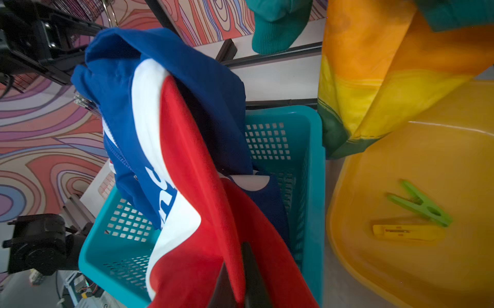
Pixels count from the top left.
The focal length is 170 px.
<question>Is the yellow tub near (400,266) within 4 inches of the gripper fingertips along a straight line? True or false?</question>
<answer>False</answer>
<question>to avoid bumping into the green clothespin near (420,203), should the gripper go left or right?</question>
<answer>Left</answer>
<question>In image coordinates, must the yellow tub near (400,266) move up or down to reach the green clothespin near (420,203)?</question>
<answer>Up</answer>
